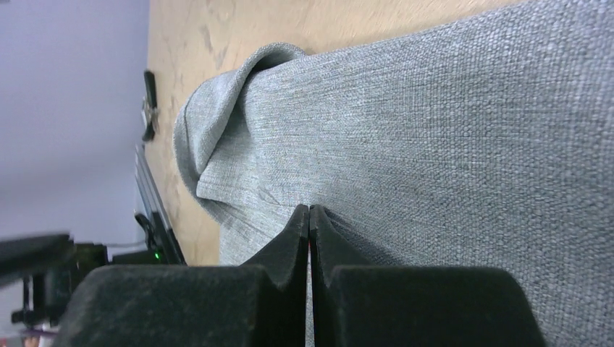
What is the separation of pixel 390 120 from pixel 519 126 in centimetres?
3.9

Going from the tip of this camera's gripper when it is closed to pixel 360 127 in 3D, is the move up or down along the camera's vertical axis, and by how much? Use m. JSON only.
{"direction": "up", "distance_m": 0.034}

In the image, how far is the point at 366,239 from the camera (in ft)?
0.393

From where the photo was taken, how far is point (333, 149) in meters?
0.129

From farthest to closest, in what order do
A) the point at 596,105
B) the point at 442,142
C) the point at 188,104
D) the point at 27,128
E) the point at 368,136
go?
the point at 27,128
the point at 188,104
the point at 368,136
the point at 442,142
the point at 596,105

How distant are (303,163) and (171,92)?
315mm

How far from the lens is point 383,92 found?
0.106 meters

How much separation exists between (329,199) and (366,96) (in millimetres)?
47

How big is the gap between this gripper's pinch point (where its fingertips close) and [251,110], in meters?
0.063

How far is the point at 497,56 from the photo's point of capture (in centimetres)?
7.7

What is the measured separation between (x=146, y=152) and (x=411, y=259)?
571 millimetres

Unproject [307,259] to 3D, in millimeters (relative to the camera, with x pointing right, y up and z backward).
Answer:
(-1, -21, -83)

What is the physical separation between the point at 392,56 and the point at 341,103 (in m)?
0.027

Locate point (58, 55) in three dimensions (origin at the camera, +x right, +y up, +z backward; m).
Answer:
(-0.396, 0.193, -0.483)

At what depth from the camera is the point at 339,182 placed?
0.424 ft

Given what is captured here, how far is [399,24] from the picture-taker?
0.378 feet

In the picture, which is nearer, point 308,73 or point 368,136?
point 368,136

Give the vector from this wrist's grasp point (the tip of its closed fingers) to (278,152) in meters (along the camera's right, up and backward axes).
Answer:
(-0.016, 0.029, -0.009)

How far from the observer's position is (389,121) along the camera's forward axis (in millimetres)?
105

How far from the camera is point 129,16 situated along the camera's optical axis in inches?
19.90

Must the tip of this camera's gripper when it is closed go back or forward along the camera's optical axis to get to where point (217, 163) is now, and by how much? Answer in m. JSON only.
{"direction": "forward", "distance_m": 0.053}

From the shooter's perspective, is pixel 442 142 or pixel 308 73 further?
pixel 308 73

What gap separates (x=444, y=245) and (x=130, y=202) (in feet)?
2.368

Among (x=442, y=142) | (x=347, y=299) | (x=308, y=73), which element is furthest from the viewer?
(x=308, y=73)

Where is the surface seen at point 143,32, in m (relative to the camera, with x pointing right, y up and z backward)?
(-0.286, 0.248, -0.525)

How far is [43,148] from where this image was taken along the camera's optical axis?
0.535m
